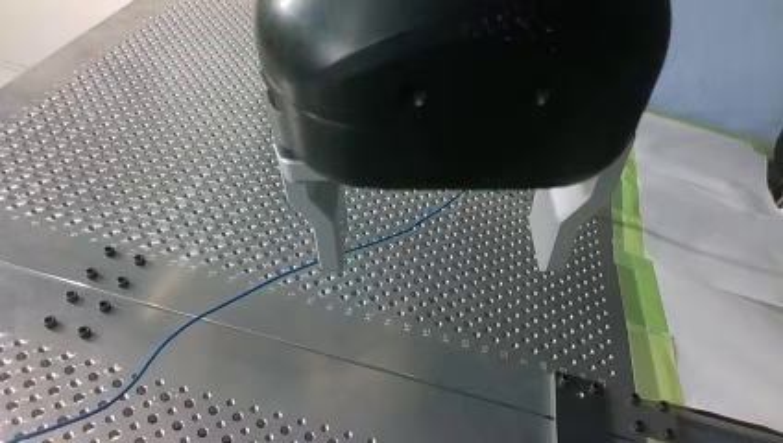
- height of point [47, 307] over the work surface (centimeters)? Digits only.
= 0.0
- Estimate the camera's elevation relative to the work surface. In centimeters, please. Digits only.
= 43.5
